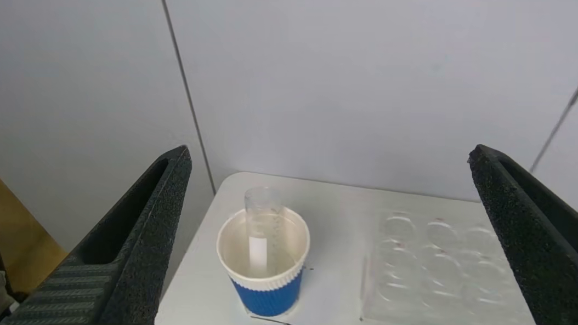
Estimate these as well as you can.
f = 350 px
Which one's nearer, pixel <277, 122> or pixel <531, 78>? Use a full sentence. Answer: Of the two, pixel <277, 122> and pixel <531, 78>, the one nearest the camera is pixel <531, 78>.
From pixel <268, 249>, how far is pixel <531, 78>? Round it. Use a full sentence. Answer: Pixel <268, 249> and pixel <531, 78> sit about 29 centimetres from each other.
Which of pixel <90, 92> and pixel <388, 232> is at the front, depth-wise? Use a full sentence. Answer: Weighing pixel <90, 92> against pixel <388, 232> for camera distance, the nearer is pixel <388, 232>.
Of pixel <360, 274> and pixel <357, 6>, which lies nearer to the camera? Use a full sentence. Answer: Between pixel <360, 274> and pixel <357, 6>, the one closer to the camera is pixel <357, 6>.
